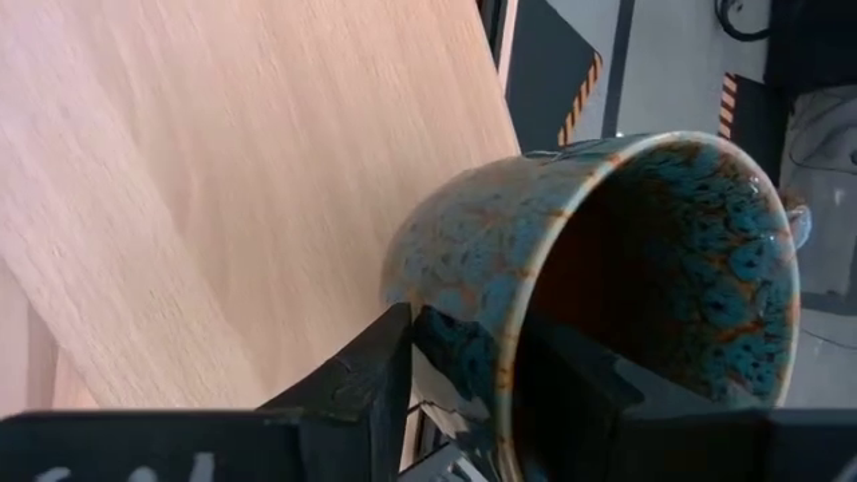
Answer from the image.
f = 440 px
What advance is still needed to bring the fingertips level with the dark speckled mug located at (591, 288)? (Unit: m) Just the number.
0.036

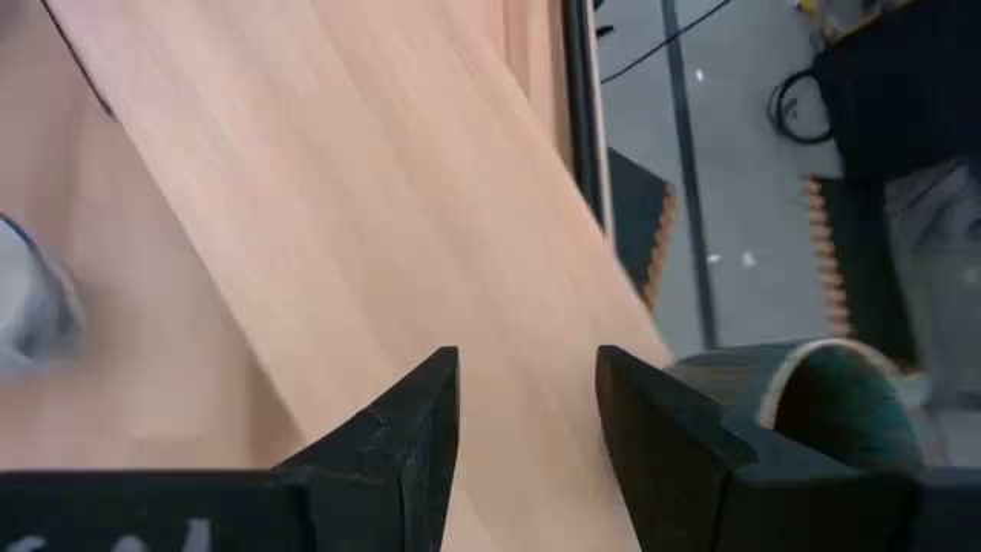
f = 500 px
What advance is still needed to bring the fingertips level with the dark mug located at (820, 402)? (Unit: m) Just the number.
0.091

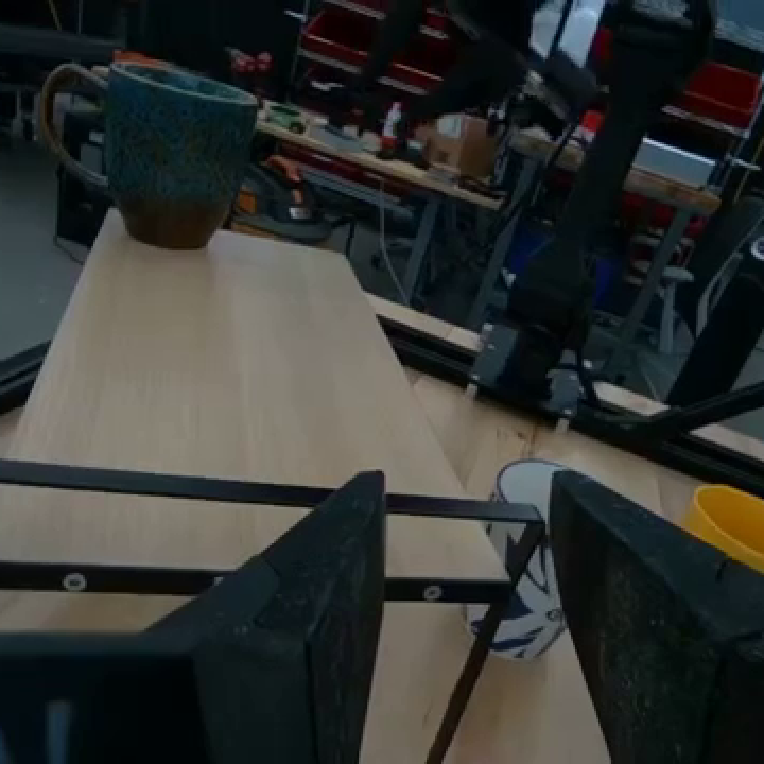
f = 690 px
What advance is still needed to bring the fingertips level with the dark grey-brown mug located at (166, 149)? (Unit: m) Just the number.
0.381

